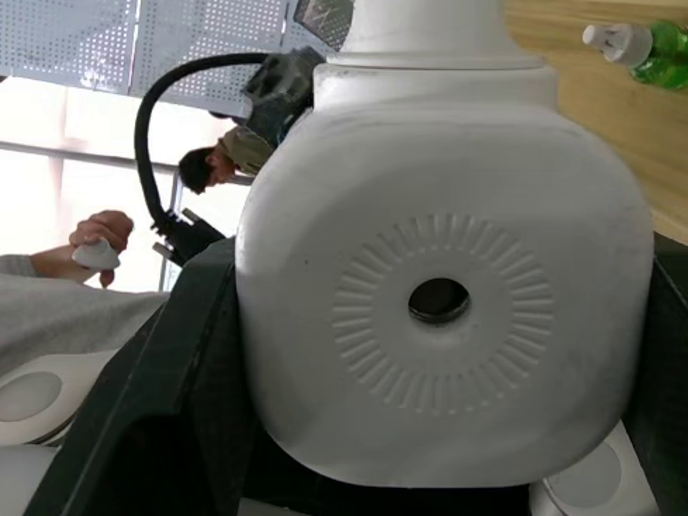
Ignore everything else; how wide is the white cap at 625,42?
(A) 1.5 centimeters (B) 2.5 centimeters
B
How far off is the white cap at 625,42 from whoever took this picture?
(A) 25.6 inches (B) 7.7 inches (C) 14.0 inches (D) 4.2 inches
C
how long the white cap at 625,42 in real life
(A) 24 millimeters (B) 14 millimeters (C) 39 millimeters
C
